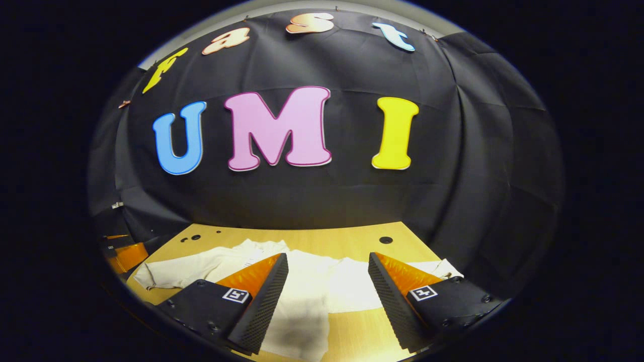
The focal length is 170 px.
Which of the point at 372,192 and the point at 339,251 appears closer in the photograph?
the point at 339,251

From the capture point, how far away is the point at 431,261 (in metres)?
0.37

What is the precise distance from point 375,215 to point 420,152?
0.35 metres

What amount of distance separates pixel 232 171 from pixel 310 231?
41.2 centimetres

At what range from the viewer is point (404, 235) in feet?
1.79

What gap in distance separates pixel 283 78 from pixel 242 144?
0.909ft

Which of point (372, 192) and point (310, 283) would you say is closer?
point (310, 283)

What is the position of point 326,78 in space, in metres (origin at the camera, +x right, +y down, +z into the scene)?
(0.010, -0.384, 0.407)

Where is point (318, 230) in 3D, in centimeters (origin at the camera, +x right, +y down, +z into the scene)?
(-1.9, 21.8, 66.3)

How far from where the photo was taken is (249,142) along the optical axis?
1.509 feet

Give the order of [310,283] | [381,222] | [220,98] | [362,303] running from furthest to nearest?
[381,222], [220,98], [310,283], [362,303]

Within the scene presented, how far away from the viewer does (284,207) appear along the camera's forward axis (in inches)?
23.42

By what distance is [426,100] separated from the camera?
0.45m

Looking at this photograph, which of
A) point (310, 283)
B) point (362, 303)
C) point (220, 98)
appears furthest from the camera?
point (220, 98)

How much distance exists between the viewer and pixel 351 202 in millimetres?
607

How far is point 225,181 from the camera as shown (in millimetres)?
521

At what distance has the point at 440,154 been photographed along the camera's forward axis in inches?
21.37

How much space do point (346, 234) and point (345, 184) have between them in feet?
0.75

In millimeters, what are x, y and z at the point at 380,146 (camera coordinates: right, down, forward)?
(196, -150, 518)

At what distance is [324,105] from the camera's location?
0.45 m

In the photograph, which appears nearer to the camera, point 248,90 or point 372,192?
point 248,90

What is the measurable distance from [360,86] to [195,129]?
58.9 centimetres

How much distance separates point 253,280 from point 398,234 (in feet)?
1.97
